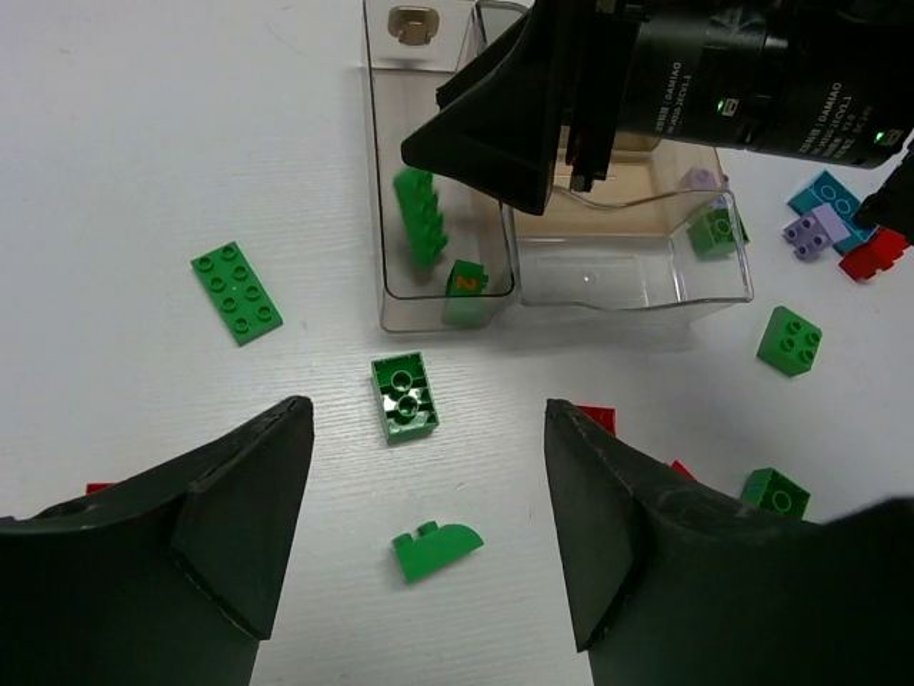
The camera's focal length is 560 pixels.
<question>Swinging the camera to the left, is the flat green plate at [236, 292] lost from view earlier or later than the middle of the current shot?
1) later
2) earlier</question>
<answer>1</answer>
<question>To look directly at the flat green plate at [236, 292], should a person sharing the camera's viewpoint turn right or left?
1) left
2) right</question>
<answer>1</answer>
